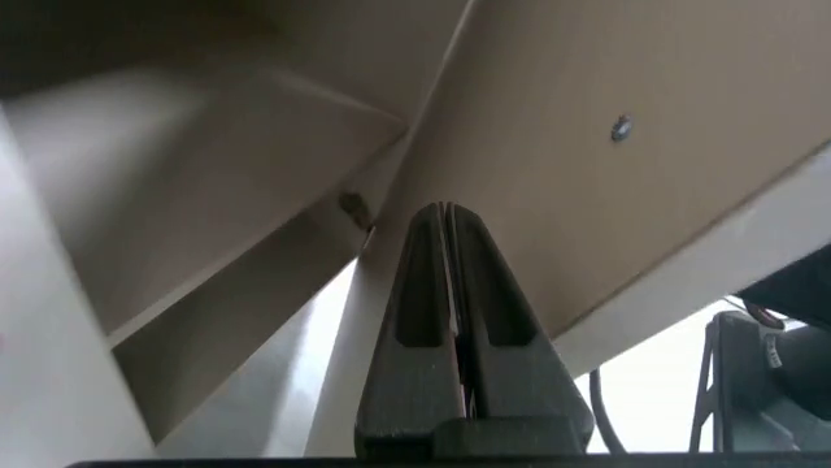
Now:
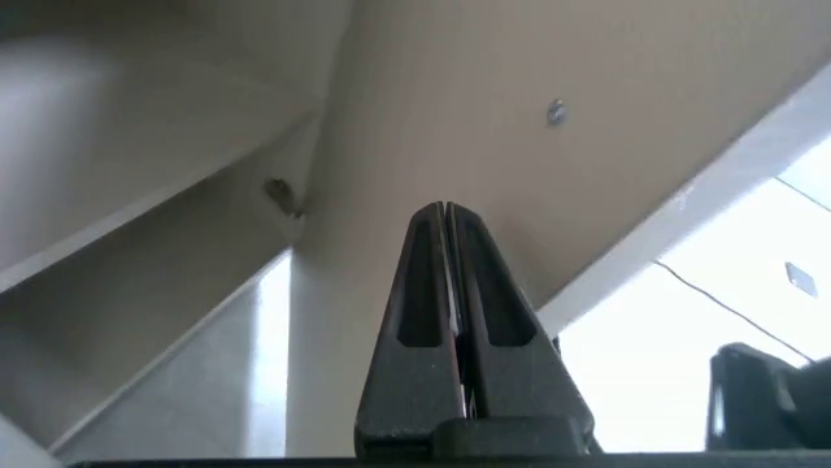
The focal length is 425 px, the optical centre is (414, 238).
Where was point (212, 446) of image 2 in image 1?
[274, 442]
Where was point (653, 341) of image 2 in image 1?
[686, 355]
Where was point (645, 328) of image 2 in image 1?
[679, 341]
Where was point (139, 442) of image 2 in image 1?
[207, 436]
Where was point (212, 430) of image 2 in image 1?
[273, 427]
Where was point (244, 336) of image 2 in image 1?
[300, 335]
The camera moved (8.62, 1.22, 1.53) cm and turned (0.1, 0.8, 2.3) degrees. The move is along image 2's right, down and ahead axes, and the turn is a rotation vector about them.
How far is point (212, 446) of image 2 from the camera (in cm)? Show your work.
In image 1: (274, 442)
Lens distortion: small
Without the rotation = (274, 442) rotated by (-0.1, -0.8, -2.3) degrees = (276, 449)
Disparity in x = 276 − 212 = 64 px
Pixels from centre = 276 − 414 = -138 px
Depth = (focal length × move right − pixels from centre × move ahead) / disparity = (425 × 8.62 − (-138) × 1.53) / 64 = (3663.5 − (-211.14)) / 64 = 3874.64 / 64 = 60.5 cm
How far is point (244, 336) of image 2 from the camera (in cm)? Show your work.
In image 1: (300, 335)
Lens distortion: small
Without the rotation = (300, 335) rotated by (-0.1, -0.8, -2.3) degrees = (298, 341)
Disparity in x = 298 − 244 = 54 px
Pixels from centre = 298 − 414 = -116 px
Depth = (focal length × move right − pixels from centre × move ahead) / disparity = (425 × 8.62 − (-116) × 1.53) / 54 = (3663.5 − (-177.48)) / 54 = 3840.98 / 54 = 71.1 cm
